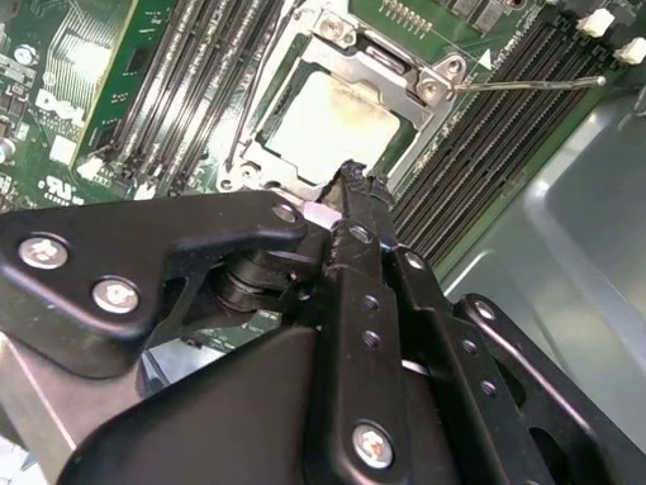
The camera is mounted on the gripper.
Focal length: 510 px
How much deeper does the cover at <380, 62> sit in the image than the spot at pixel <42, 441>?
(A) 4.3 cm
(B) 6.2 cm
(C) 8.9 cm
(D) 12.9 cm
D

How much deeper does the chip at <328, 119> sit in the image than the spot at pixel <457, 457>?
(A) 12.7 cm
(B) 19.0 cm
A

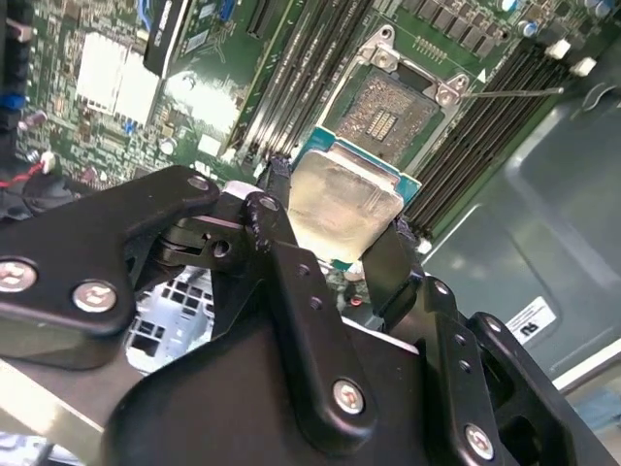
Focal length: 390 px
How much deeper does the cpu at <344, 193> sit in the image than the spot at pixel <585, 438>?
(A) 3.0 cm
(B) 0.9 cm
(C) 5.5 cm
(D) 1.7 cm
C

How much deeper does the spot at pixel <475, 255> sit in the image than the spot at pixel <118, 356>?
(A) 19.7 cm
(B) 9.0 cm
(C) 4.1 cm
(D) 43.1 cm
A

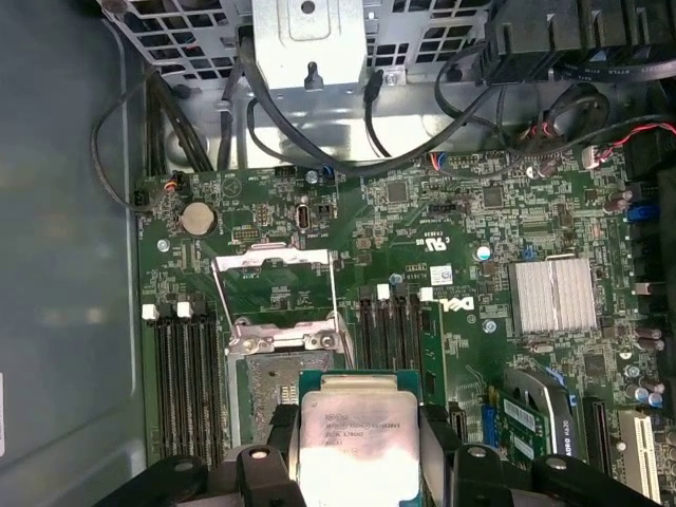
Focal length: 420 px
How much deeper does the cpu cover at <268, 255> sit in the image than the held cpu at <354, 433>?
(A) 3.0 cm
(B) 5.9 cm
B

